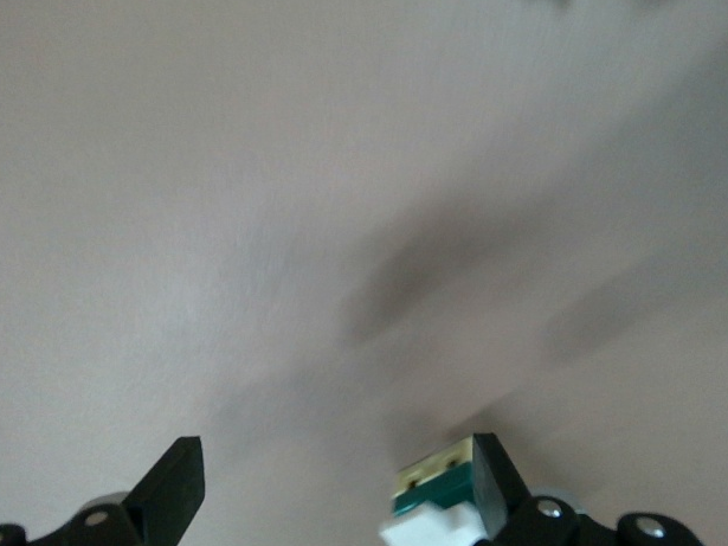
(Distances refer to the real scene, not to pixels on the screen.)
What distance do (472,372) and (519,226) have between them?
6.6 cm

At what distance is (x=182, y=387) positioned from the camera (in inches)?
9.07

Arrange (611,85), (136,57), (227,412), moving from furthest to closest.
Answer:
1. (227,412)
2. (136,57)
3. (611,85)

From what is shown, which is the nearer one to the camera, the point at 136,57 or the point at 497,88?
the point at 497,88

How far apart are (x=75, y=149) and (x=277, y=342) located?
12.3 cm

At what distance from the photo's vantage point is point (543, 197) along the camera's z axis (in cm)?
17.0

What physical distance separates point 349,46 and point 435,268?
0.090 m

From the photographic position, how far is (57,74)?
193 millimetres

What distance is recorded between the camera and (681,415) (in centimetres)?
18.5

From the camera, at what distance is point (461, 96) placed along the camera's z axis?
0.165 metres

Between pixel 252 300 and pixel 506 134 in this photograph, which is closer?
pixel 506 134

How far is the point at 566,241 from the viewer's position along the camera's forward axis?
0.173 meters

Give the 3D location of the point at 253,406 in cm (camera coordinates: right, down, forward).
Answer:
(-5.4, 6.6, 22.5)

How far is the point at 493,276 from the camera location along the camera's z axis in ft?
0.599

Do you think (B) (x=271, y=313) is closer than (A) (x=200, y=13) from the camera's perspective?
No

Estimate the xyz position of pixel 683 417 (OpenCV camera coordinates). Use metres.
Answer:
(0.131, 0.059, 0.185)

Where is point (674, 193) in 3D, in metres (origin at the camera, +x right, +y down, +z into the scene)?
(0.110, -0.028, 0.161)

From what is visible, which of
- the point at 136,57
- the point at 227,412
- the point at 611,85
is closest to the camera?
the point at 611,85

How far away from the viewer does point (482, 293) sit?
18.6cm

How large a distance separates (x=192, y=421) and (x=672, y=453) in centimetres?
22.4

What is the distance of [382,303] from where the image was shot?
0.641ft

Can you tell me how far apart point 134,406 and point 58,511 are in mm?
106

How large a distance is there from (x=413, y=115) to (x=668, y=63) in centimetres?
8.5
